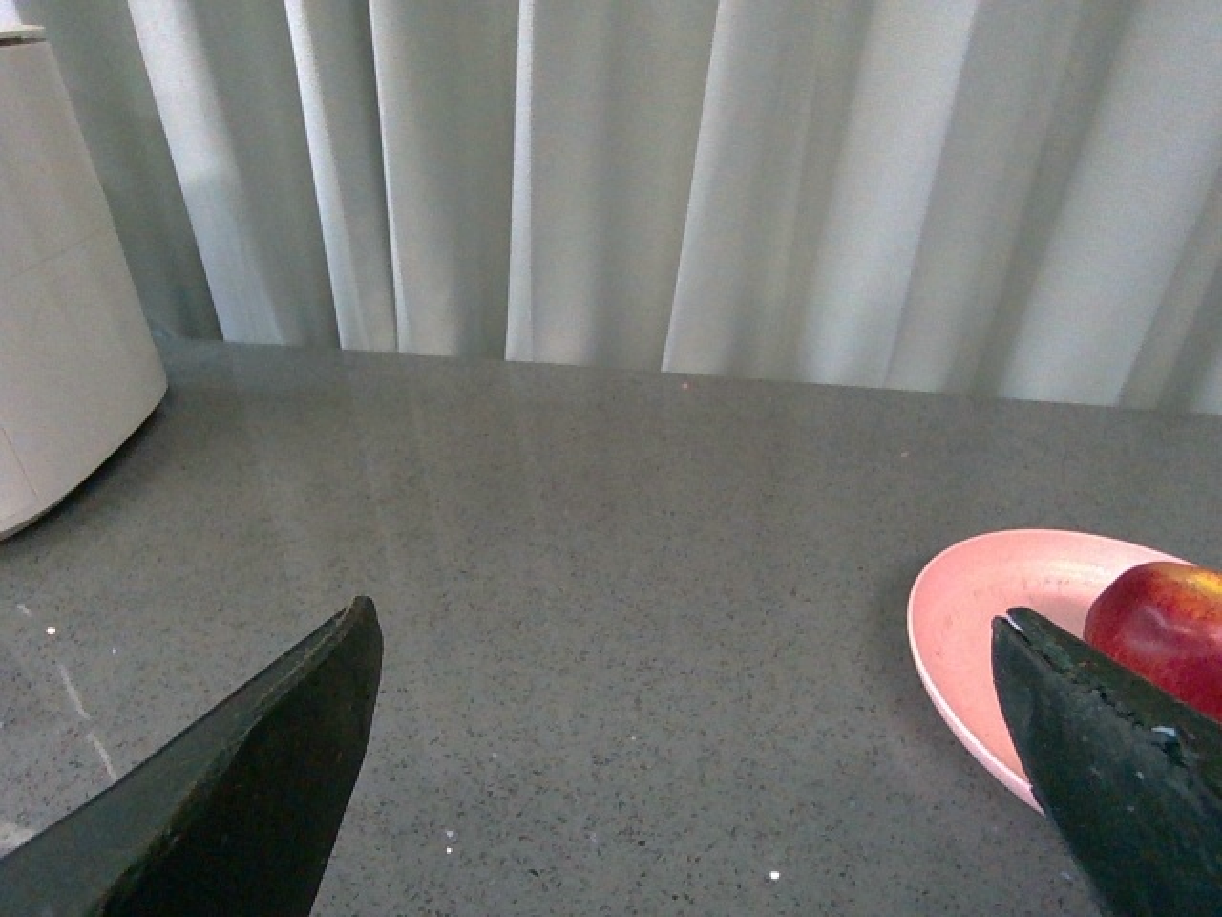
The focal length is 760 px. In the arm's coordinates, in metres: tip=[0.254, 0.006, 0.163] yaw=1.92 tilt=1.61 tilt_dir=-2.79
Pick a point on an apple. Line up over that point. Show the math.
Apple: pixel (1156, 619)
Spot straight below the gripper: below the image
Error right in the image ≈ 0.254 m
Error up in the image ≈ 0.204 m
Image right, in the arm's axes = (cos(yaw), sin(yaw)) = (cos(1.92), sin(1.92)) = (-0.342, 0.940)
Image up, in the arm's axes = (-sin(yaw), cos(yaw)) = (-0.940, -0.342)
Move = error right × image right + error up × image up = 0.254 × (-0.342, 0.940) + 0.204 × (-0.940, -0.342) = (-0.279, 0.169) m
New position = tip + move = (0.254, 0.006) + (-0.279, 0.169) = (-0.025, 0.175) m
Length of the move = √((-0.279)² + 0.169²) = 0.326 m
Lined up to begin with (within 0.02 m)? 0.326 ≥ 0.02, so no
